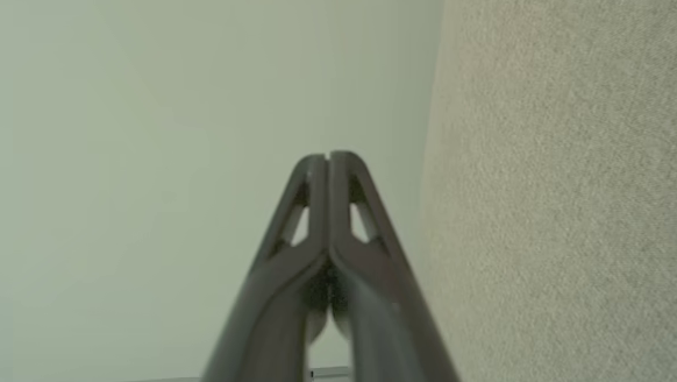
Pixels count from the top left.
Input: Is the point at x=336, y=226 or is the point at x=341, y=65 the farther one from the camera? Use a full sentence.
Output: For the point at x=336, y=226 versus the point at x=341, y=65, the deeper object is the point at x=341, y=65.
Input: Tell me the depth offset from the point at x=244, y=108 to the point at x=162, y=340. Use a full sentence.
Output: Behind the point at x=244, y=108, at a greater camera distance, sits the point at x=162, y=340, by 308 mm.
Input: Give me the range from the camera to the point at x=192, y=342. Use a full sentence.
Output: The point at x=192, y=342 has a depth from the camera of 1176 mm.
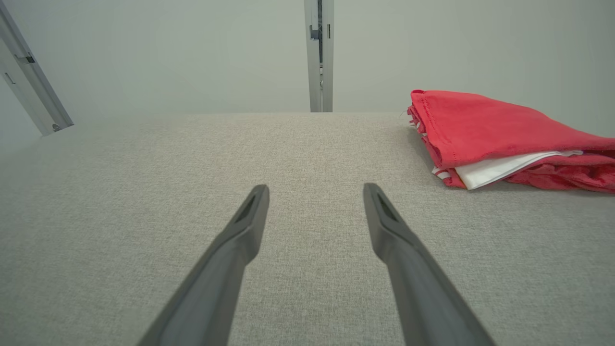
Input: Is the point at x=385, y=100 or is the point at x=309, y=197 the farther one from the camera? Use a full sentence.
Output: For the point at x=385, y=100 versus the point at x=309, y=197, the deeper object is the point at x=385, y=100.
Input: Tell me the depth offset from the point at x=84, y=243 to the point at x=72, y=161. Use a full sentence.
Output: Behind the point at x=84, y=243, at a greater camera distance, sits the point at x=72, y=161, by 129 mm.
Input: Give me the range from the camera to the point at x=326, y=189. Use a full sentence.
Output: The point at x=326, y=189 has a depth from the camera of 265 mm.
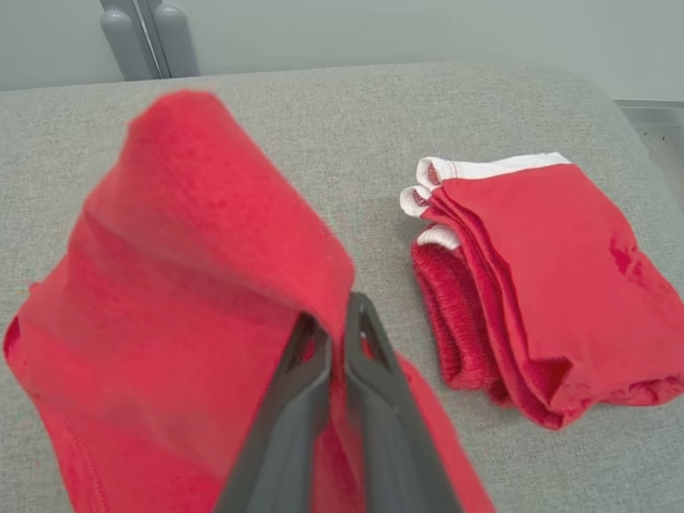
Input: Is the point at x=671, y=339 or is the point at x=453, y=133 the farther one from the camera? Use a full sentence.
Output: For the point at x=671, y=339 versus the point at x=453, y=133, the deeper object is the point at x=453, y=133.
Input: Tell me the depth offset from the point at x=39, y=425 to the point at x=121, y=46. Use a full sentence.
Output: Behind the point at x=39, y=425, at a greater camera distance, sits the point at x=121, y=46, by 358 mm.
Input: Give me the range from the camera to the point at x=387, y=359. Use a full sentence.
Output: The point at x=387, y=359 has a depth from the camera of 80 mm.
